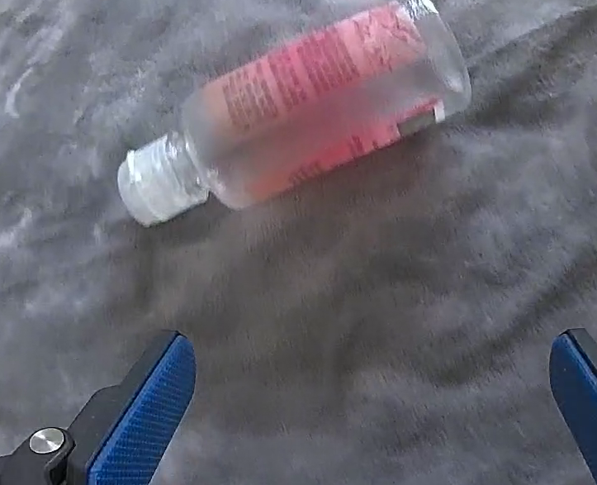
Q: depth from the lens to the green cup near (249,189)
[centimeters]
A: Not in this picture.
